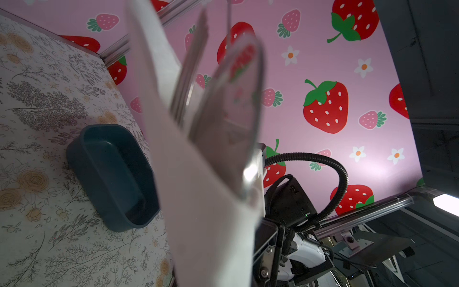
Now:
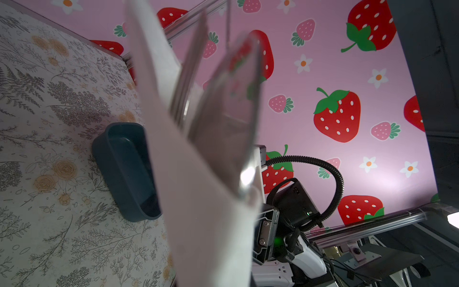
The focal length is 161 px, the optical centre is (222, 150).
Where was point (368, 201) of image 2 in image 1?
[359, 189]
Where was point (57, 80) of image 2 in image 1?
[19, 80]
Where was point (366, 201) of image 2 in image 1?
[357, 190]
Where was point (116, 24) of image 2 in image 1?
[88, 17]
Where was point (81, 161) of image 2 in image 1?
[53, 170]
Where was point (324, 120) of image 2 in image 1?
[313, 112]
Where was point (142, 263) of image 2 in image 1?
[131, 275]
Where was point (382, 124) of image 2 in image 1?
[369, 113]
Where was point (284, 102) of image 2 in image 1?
[273, 95]
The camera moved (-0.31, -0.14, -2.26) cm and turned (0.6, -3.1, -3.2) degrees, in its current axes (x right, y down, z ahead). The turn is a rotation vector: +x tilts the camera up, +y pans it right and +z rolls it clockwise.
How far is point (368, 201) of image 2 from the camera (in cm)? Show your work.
Match in image 1: (359, 189)
Lens distortion: small
Without the rotation = (359, 189) rotated by (-0.6, 3.1, 3.2) degrees = (373, 201)
Disparity in x = 373 − 368 = 5 px, too small to triangulate
Depth ≈ 66.9 cm
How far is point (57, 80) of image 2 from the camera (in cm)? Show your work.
Match in image 1: (19, 80)
Lens distortion: small
Without the rotation = (19, 80) rotated by (-0.6, 3.1, 3.2) degrees = (45, 76)
Disparity in x = 45 − 57 = -12 px
Pixels from centre = 45 − 222 = -177 px
Depth = (focal length × move right − pixels from centre × move ahead) ÷ disparity = (161 × (-0.31) − (-177) × (-2.26)) ÷ (-12) = (-49.91 − 400.02) ÷ (-12) = -449.93 ÷ (-12) = 37.5 cm
